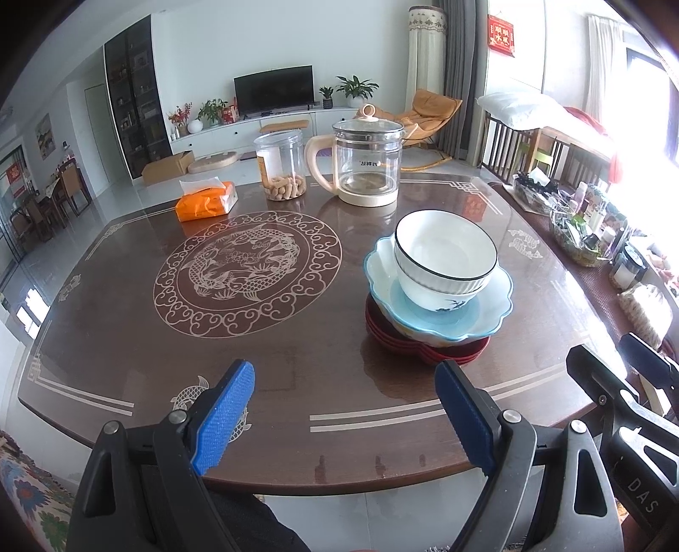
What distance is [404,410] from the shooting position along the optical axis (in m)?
0.260

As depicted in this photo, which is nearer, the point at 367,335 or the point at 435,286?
the point at 435,286

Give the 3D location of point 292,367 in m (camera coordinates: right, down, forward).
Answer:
(-0.061, 0.091, 0.300)

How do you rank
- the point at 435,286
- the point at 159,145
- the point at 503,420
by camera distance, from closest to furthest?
1. the point at 503,420
2. the point at 435,286
3. the point at 159,145

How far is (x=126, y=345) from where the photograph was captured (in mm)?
313

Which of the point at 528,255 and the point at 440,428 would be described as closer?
the point at 440,428

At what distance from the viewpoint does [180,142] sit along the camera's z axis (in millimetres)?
2251

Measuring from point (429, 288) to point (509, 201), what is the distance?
78.3 cm

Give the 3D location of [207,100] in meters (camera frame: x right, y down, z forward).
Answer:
(-1.552, -2.190, 2.081)

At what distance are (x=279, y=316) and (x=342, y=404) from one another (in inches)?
5.96

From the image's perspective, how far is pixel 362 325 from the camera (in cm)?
34.0

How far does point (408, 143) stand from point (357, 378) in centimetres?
206.3

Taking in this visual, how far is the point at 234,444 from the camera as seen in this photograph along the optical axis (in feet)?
0.763

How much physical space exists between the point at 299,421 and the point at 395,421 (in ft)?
0.338

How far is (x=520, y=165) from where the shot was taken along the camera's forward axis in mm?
1614

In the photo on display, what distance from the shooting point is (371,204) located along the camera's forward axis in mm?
545

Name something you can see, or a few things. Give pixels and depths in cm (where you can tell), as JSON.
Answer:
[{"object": "orange tissue pack", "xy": [206, 204], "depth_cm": 53.4}, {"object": "scalloped light-blue bowl", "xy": [446, 314], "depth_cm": 27.2}, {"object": "brown table", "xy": [127, 323], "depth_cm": 34.4}, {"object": "glass kettle", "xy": [367, 164]}]

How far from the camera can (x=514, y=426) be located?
6.1 cm
